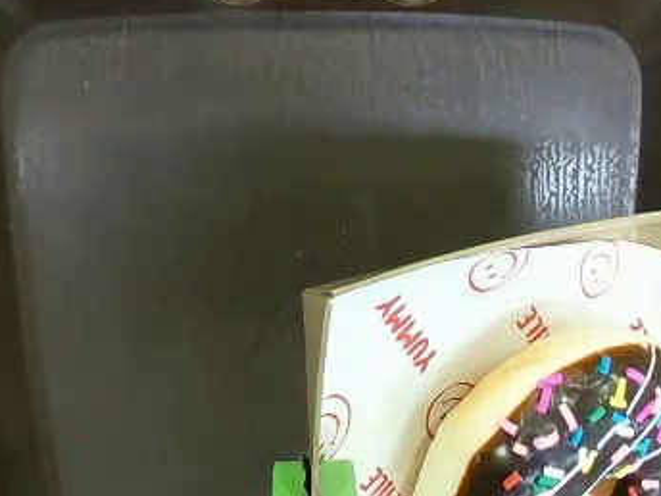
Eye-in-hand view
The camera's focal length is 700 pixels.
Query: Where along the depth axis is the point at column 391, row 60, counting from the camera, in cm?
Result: 24.9 cm
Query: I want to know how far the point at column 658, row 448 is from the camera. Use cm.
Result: 16.1 cm
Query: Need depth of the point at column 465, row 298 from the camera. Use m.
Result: 0.146 m
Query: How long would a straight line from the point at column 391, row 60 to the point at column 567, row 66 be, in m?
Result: 0.069 m
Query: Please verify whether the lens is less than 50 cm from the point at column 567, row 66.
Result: yes
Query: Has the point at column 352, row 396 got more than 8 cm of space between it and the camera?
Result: yes
